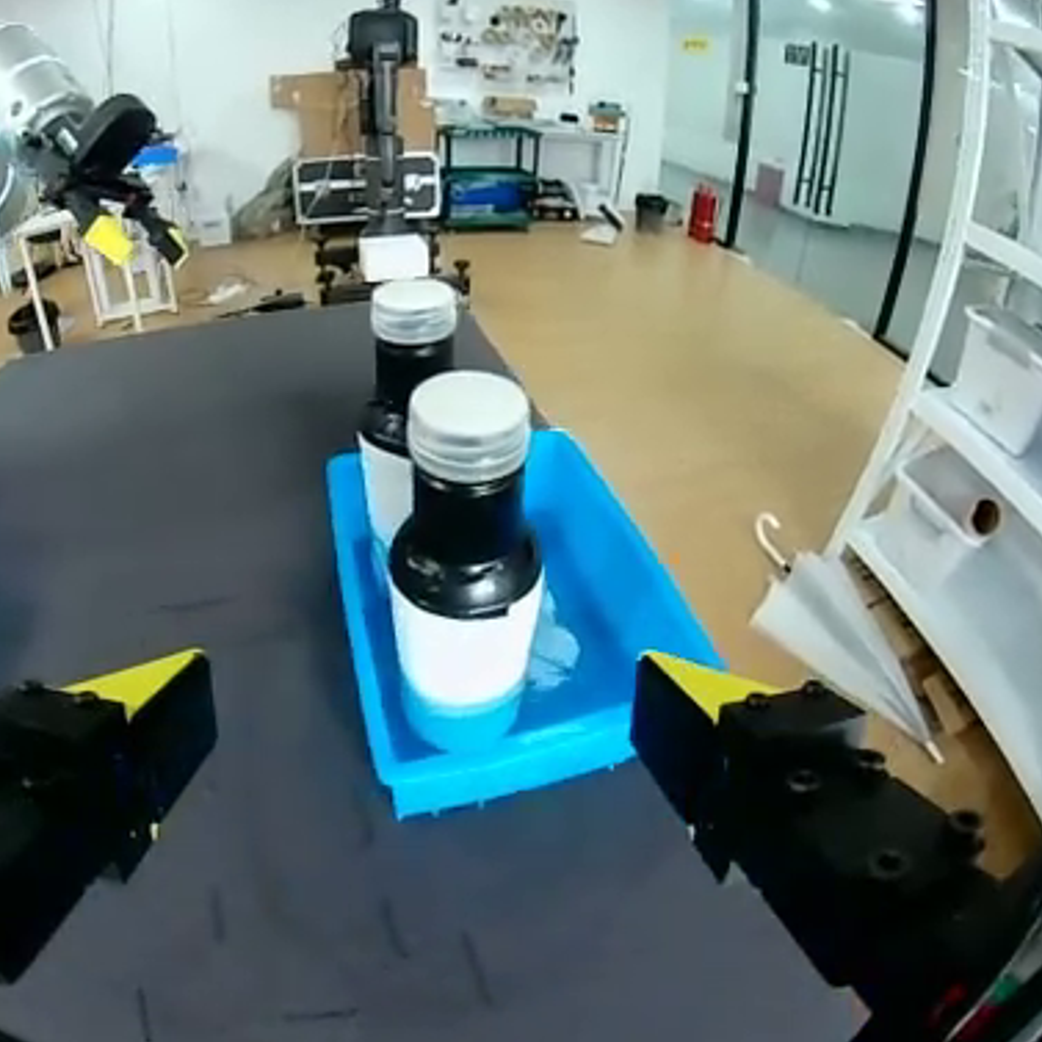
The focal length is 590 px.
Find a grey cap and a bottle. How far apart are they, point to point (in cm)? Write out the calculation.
Grey cap: at (465, 418), depth ≈ 18.8 cm
Bottle: at (465, 559), depth ≈ 21.1 cm
Gap in the image plane ≈ 5.0 cm
Depth gap = 21.1 − 18.8 = 2.3 cm
Distance = √(gap in the image plane² + depth gap²) = √(5.0² + 2.3²) = 5.5 cm
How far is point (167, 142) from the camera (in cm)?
292.1
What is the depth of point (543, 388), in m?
2.122
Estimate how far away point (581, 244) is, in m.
3.545
